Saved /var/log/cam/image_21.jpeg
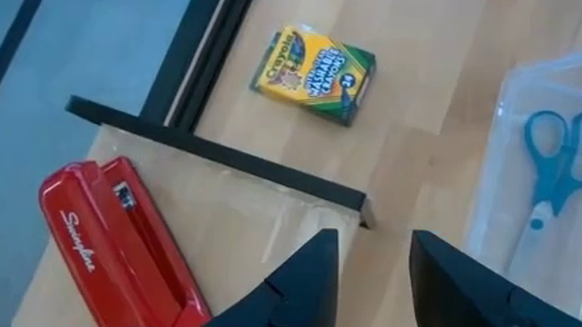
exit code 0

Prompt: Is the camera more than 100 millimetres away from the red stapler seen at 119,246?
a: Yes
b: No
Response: a: Yes

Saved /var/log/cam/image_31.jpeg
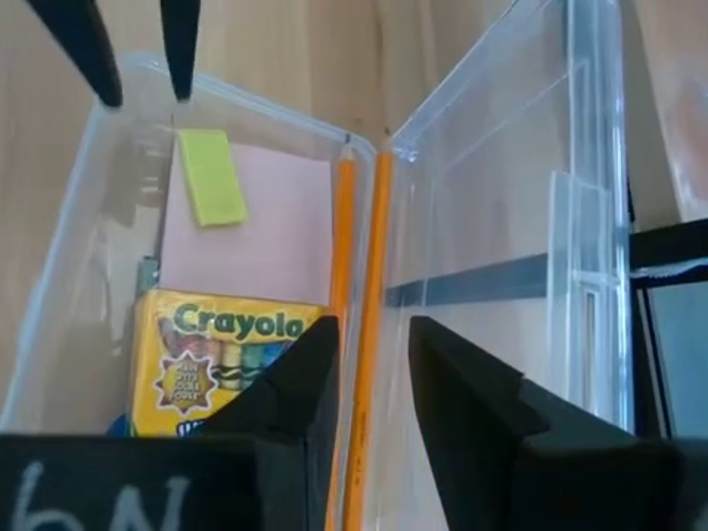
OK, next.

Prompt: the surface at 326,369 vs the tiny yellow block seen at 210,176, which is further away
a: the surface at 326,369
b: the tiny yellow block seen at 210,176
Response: b: the tiny yellow block seen at 210,176

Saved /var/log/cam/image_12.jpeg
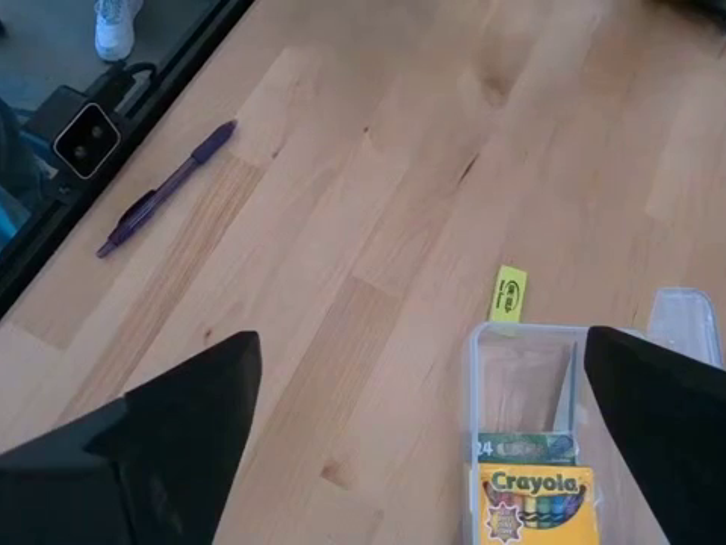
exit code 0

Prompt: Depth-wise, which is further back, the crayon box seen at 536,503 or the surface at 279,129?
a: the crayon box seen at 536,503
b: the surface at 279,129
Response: b: the surface at 279,129

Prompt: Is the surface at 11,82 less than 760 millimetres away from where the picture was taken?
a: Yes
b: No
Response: b: No

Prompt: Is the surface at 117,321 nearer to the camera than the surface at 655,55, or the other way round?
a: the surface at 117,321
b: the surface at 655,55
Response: a: the surface at 117,321

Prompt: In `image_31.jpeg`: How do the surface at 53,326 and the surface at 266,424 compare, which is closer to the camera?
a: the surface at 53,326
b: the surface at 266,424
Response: b: the surface at 266,424

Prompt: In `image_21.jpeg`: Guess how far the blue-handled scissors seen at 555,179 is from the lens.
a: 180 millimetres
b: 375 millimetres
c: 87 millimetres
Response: b: 375 millimetres

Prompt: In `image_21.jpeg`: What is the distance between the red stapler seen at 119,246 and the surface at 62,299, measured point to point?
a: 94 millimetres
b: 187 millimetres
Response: a: 94 millimetres

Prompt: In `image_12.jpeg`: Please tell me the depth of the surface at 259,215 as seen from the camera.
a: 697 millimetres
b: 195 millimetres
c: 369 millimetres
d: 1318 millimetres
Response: c: 369 millimetres

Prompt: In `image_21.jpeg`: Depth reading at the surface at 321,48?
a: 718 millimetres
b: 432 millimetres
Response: b: 432 millimetres

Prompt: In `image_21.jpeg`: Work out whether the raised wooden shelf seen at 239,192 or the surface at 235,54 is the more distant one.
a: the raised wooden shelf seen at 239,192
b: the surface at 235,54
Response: b: the surface at 235,54

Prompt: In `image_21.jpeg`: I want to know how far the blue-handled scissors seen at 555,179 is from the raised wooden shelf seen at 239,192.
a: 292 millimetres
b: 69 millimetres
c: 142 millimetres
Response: a: 292 millimetres

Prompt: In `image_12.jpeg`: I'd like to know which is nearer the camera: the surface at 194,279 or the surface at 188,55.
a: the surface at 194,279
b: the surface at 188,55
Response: a: the surface at 194,279

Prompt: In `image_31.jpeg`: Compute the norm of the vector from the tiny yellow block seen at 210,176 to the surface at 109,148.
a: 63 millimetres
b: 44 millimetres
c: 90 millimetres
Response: b: 44 millimetres

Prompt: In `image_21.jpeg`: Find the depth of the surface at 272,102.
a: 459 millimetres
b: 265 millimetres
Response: a: 459 millimetres

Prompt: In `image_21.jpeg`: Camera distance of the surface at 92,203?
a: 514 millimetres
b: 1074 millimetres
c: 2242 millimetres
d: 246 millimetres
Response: d: 246 millimetres

